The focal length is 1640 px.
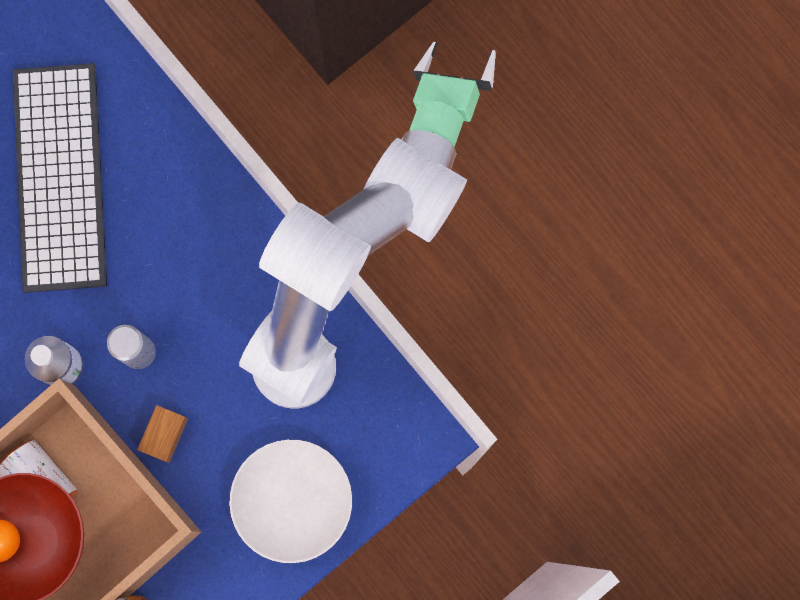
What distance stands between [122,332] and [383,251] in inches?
46.08

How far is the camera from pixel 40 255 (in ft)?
8.389

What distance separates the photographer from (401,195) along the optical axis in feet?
6.959

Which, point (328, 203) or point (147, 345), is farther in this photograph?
point (328, 203)

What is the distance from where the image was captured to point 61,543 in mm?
2426

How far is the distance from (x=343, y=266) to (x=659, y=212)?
1.625m

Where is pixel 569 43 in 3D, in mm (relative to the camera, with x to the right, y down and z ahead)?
(370, -559, 3585)

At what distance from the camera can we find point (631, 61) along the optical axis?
3579 millimetres

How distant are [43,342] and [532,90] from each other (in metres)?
1.491

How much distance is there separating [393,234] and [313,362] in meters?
0.307

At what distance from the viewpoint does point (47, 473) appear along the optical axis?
2456mm

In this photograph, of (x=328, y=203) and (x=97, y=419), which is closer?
(x=97, y=419)

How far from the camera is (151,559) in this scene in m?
2.387

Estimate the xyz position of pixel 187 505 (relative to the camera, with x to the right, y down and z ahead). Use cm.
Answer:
(-32.5, 31.5, 251.7)

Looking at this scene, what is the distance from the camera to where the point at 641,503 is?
3440 mm

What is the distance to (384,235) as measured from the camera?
2110 mm

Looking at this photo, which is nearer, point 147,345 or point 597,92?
point 147,345
